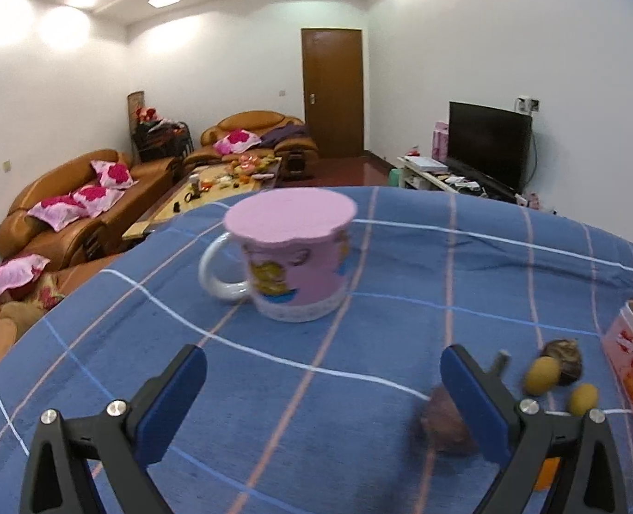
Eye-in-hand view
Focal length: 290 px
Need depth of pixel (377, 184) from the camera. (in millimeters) 3044
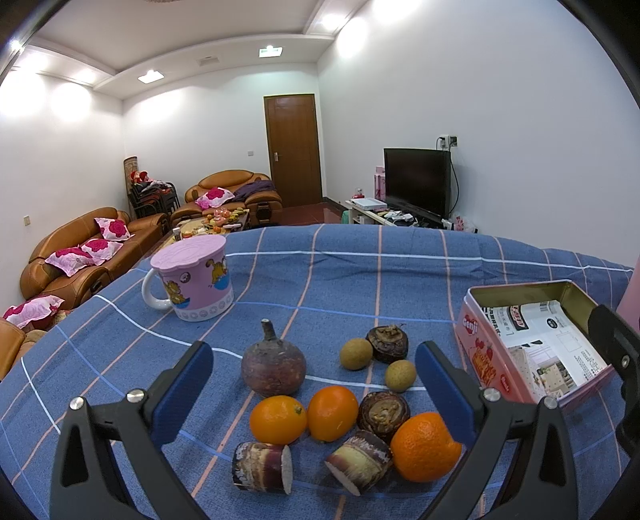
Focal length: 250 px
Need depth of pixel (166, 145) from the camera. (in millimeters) 3214
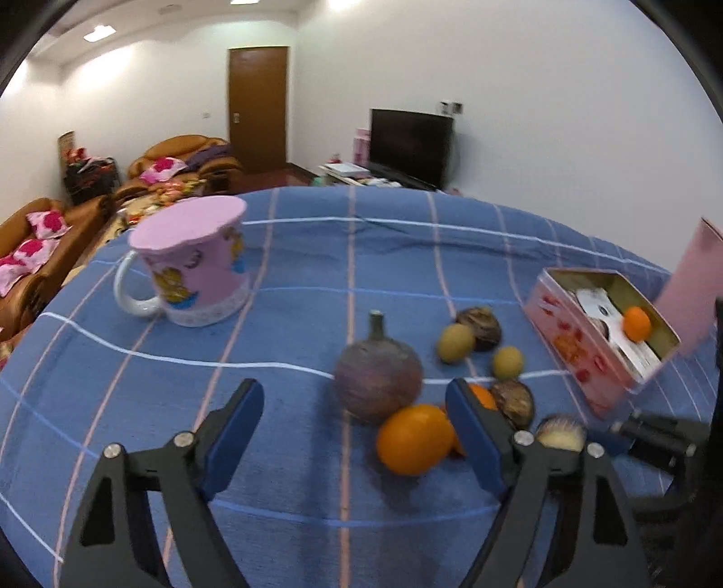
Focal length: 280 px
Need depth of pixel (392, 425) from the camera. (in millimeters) 123
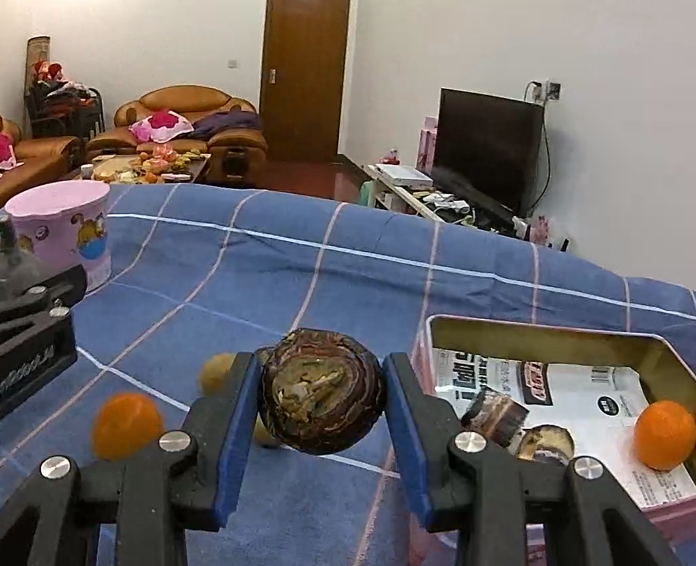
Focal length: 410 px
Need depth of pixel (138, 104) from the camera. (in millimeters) 3219
